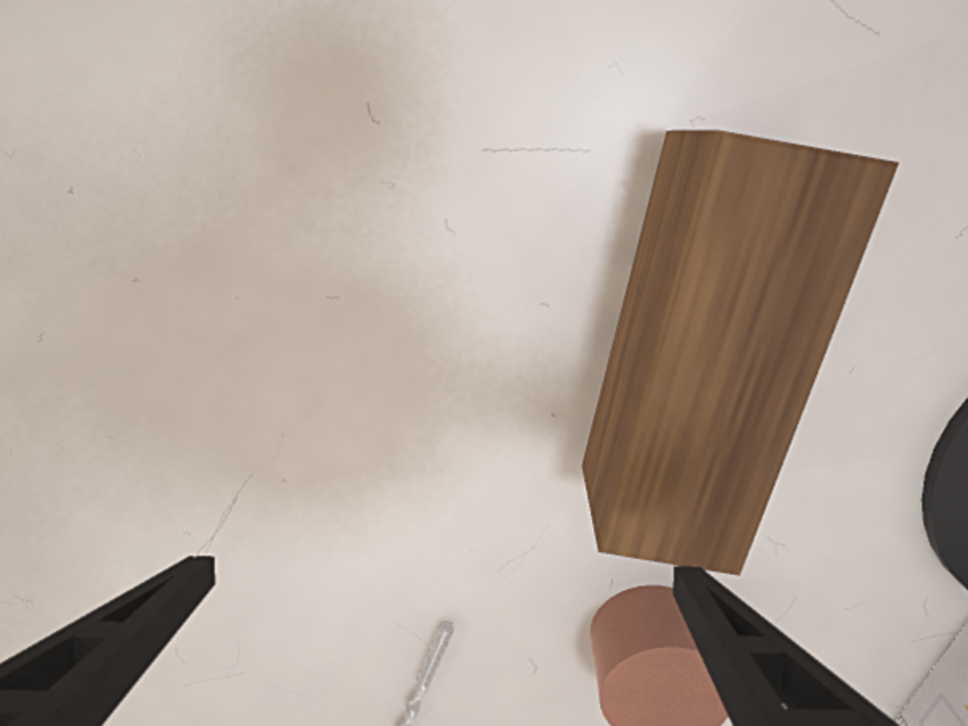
1. Report the horizontal and vertical correction that brings the gripper in line with the block at (722, 339).
Right by 2.1 inches, up by 1.6 inches.
2. Report the horizontal and vertical correction that brings the gripper in line with the cylinder at (651, 669).
Right by 2.1 inches, down by 2.4 inches.
3. Report the horizontal and vertical correction that brings the gripper in line with the drill bit at (425, 679).
Left by 0.6 inches, down by 3.3 inches.
4. Determine if the point at (911, 565) is positioned left of the end effector.
No.
5. Determine if the end effector, advanced 6 inches along its pointing direction, would still be short of the drill bit at (425, 679).
No.
6. How far in the gripper's pointing direction does the block at (722, 339) lie beyond the fingertips?
0.6 inches.
